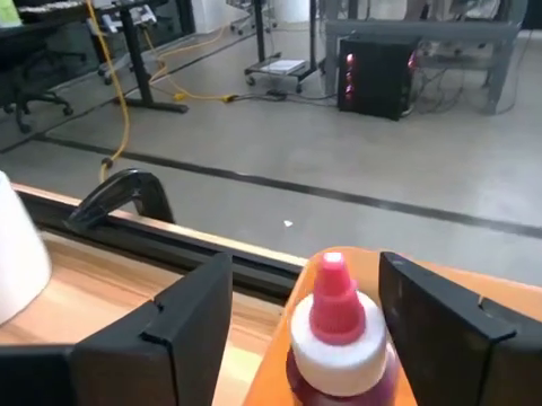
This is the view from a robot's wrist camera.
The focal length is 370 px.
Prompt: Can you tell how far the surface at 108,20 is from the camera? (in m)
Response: 2.78 m

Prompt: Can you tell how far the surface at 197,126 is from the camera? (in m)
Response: 2.44 m

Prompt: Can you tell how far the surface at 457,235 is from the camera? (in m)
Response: 1.44 m

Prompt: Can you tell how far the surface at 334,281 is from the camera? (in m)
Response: 0.09 m

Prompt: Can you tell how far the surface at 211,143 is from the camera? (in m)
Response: 2.23 m

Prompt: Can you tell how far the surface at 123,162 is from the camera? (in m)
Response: 2.10 m

